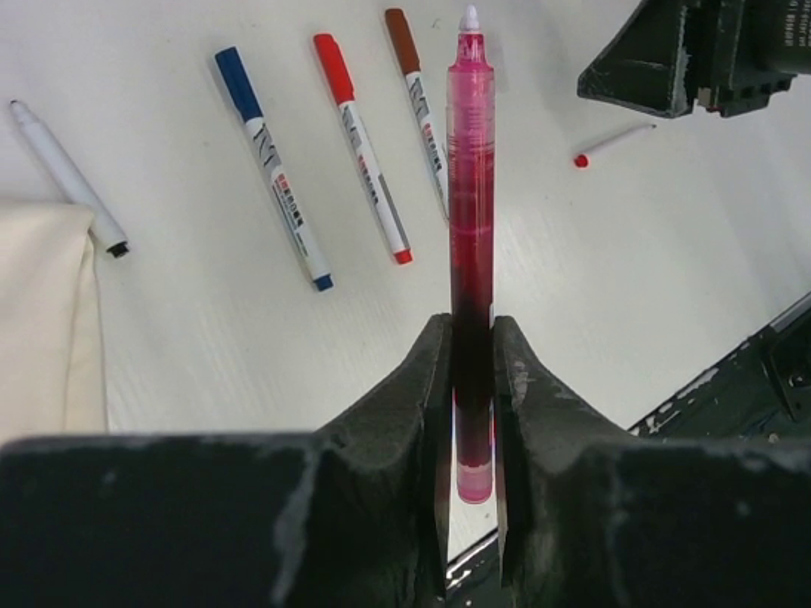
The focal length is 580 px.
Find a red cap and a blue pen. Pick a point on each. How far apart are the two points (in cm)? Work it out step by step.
Red cap: pixel (329, 52), depth ≈ 33.1 cm
Blue pen: pixel (227, 60), depth ≈ 30.4 cm
Difference across the image ≈ 4.9 cm
Depth difference = 33.1 - 30.4 = 2.7 cm
Straight-line distance = √(difference across the image² + depth difference²) = √(4.9² + 2.7²) = 5.6 cm
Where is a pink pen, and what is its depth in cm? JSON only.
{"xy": [470, 104], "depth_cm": 11.0}
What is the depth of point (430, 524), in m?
0.072
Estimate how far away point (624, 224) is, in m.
0.428
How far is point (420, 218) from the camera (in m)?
0.353
